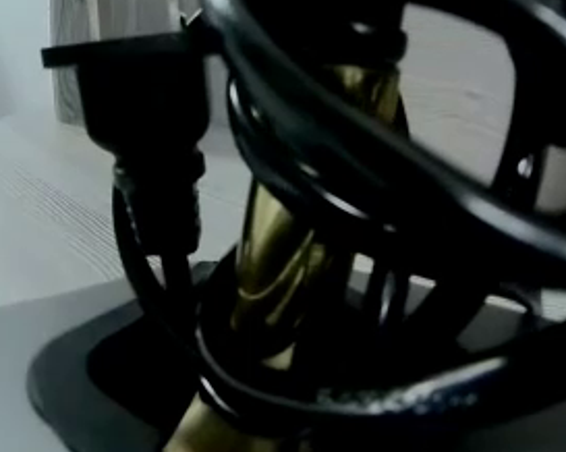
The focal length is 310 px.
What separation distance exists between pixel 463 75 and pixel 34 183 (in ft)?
1.344

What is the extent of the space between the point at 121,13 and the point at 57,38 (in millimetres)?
104

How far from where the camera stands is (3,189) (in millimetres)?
205

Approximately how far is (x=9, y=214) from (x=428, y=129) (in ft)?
1.261

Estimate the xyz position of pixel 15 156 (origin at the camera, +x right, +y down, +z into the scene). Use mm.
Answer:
(-262, -49, 242)

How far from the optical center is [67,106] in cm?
31.3

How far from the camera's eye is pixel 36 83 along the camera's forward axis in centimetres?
56.5

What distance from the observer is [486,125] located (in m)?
0.281

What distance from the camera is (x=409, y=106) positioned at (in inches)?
11.79

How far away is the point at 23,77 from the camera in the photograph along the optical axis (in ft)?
1.906

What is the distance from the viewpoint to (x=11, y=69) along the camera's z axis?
59.2 cm

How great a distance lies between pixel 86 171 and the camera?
250mm

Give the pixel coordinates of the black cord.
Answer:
[430,177]

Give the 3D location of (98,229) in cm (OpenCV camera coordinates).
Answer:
(-12.7, 0.9, 20.2)
